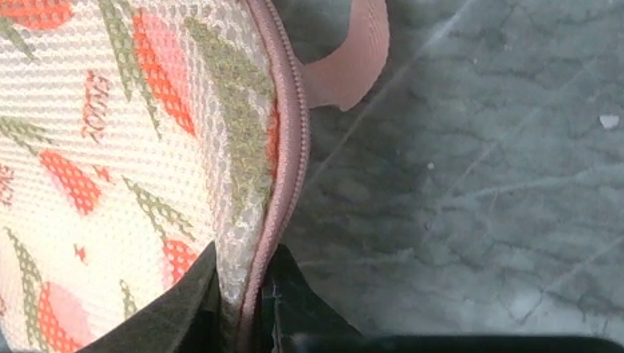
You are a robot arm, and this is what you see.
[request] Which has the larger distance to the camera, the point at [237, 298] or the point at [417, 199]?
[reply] The point at [417, 199]
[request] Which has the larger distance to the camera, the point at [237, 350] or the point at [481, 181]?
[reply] The point at [481, 181]
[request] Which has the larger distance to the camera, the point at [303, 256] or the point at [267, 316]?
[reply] The point at [303, 256]
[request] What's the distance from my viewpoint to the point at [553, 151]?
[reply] 16.5 cm
